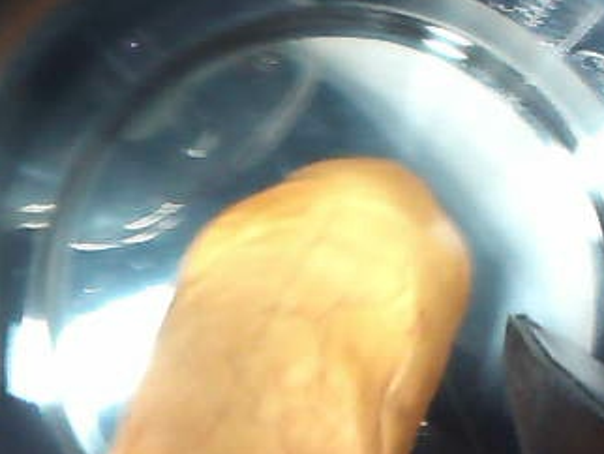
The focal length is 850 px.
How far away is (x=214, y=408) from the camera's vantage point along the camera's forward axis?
0.131 m

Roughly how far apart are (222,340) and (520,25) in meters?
0.107

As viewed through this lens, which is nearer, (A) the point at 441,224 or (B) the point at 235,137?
(A) the point at 441,224

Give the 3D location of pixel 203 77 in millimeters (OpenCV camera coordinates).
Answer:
(-25, -37, 209)

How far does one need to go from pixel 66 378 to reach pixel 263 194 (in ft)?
0.284

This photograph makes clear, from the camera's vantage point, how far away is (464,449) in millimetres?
196

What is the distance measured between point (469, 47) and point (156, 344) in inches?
4.37

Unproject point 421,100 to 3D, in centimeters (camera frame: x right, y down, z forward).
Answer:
(3.0, -3.1, 21.0)

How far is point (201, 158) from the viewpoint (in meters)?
0.212

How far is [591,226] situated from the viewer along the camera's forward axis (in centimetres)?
19.6

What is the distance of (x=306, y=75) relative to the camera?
0.694 feet

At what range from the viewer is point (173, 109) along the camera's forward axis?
0.210 m

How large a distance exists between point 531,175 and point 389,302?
8.3 centimetres

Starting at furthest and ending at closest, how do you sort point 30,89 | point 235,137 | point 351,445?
point 235,137 → point 30,89 → point 351,445

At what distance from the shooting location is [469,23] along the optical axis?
199 mm

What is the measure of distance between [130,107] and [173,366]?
9.1cm

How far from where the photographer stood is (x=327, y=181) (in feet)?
0.465

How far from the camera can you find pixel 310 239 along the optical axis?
0.442ft

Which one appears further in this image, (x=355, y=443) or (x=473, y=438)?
(x=473, y=438)

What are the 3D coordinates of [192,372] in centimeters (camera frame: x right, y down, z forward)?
(-1.7, 2.2, 13.3)

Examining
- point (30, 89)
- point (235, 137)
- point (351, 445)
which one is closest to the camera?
point (351, 445)

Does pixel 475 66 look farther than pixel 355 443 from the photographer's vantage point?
Yes
